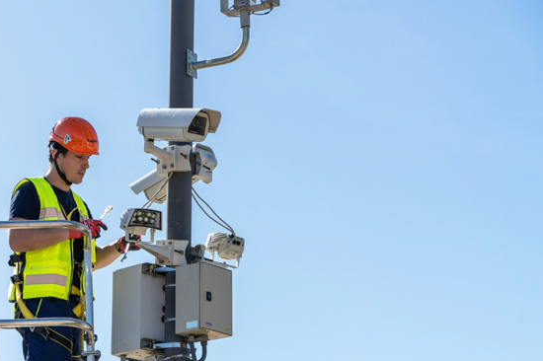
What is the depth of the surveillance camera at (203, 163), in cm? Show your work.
Opposite edges: (203, 144), (203, 182)
True size ~ 27.0 cm
Apparent size = 182 - 144 = 38 px
Focal length ~ 2100 px
Distance = focal length * true size / apparent size = 2100 * 27.0 / 38 = 1492.1 cm
